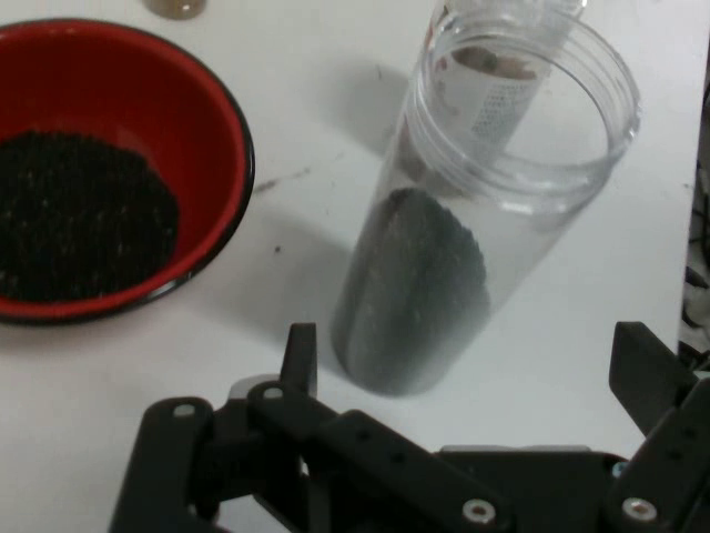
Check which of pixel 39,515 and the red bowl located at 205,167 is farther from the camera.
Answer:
It would be the red bowl located at 205,167.
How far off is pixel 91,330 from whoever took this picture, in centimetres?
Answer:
It's roughly 31.3 cm from the lens.
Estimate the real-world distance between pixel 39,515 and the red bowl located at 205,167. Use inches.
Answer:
About 6.6 in apart.
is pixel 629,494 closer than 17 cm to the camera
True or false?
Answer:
True.
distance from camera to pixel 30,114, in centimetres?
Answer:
It's about 33.6 cm away.
